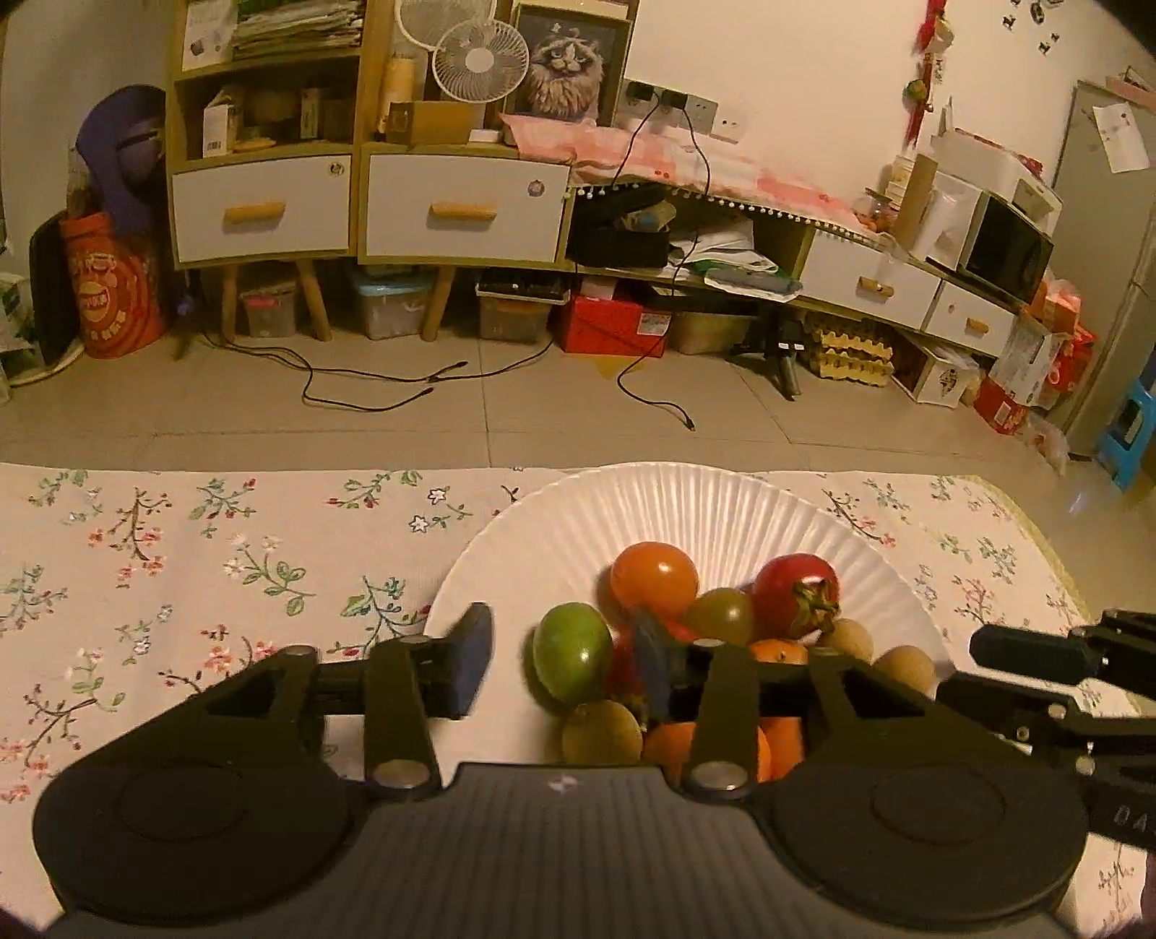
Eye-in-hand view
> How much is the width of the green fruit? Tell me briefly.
Maybe 2.6 cm.
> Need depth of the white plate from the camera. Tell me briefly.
Close to 23.9 cm.
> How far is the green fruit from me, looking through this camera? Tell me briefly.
Approximately 16.9 cm.
